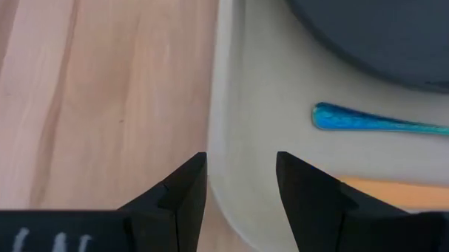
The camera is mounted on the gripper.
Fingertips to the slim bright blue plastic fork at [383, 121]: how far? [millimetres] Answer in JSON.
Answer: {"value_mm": 124}
